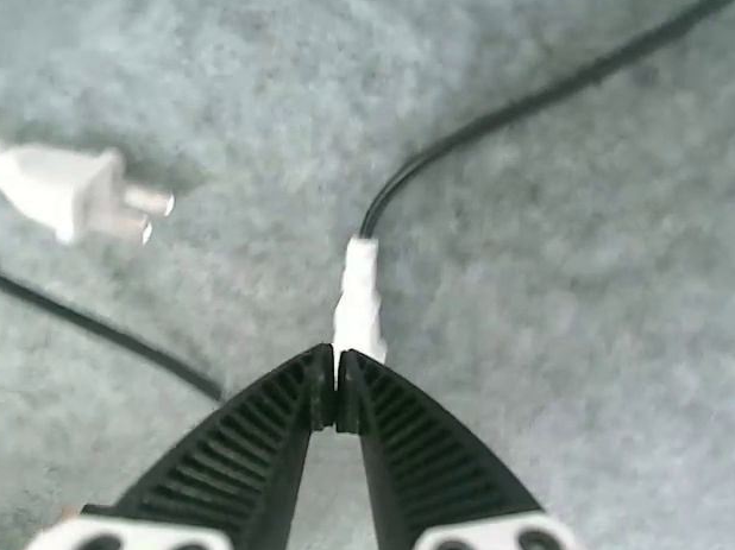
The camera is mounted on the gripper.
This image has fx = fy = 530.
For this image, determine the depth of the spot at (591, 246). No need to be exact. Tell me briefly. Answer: Close to 139 mm.
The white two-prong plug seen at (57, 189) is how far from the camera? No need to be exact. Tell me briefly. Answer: I'd estimate 136 mm.
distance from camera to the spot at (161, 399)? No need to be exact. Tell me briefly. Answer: The depth is 180 mm.
